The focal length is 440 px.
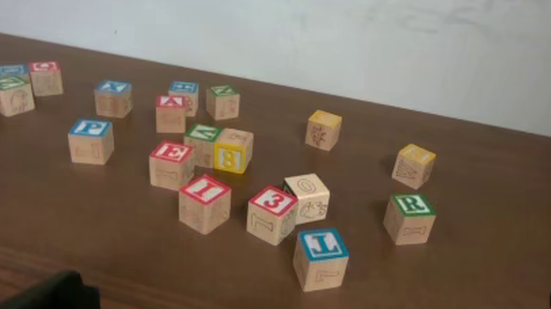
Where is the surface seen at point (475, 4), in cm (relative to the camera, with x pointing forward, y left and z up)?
(52.4, -25.0, 18.7)

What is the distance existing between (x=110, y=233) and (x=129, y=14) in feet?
1.276

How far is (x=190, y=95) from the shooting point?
0.504m

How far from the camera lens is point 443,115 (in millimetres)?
609

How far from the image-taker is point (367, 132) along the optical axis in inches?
21.38

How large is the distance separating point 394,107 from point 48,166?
0.432 meters

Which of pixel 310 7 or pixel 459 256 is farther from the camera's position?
pixel 310 7

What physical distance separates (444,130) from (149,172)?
1.237 ft

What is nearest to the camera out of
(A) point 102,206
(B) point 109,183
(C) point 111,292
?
(C) point 111,292

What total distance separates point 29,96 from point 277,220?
0.329 meters

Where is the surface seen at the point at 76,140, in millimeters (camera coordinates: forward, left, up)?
(409, 179, 13)

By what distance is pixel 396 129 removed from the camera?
1.824 feet

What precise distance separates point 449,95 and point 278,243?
14.55 inches

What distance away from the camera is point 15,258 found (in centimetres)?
32.1

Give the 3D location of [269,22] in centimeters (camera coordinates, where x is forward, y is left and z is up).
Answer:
(59.1, 0.7, 17.9)

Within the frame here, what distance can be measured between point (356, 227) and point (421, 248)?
0.058m

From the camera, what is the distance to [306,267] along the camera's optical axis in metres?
0.307

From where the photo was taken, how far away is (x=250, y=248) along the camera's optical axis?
0.351m

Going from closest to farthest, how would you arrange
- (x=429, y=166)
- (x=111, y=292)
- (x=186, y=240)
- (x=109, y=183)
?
1. (x=111, y=292)
2. (x=186, y=240)
3. (x=109, y=183)
4. (x=429, y=166)

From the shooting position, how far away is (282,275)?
329 mm

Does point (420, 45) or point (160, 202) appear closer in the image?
point (160, 202)

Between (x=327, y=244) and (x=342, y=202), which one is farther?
(x=342, y=202)

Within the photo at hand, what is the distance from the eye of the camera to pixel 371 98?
2.028 ft
